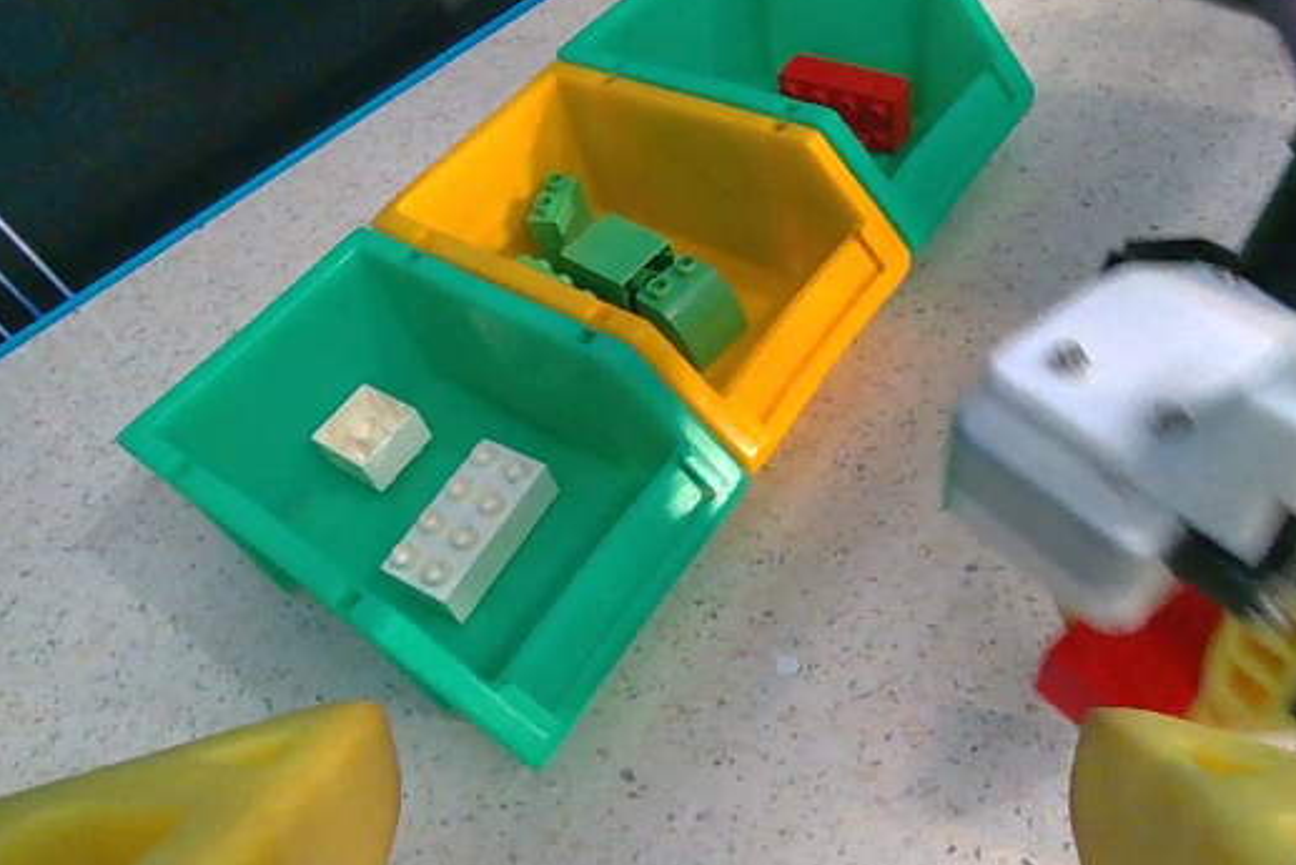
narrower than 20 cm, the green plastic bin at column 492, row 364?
Yes

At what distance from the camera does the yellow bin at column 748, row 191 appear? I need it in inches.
16.5 in

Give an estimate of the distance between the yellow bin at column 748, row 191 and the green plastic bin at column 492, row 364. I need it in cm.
13.0 cm

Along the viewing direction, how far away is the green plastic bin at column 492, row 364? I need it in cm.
39.6 cm

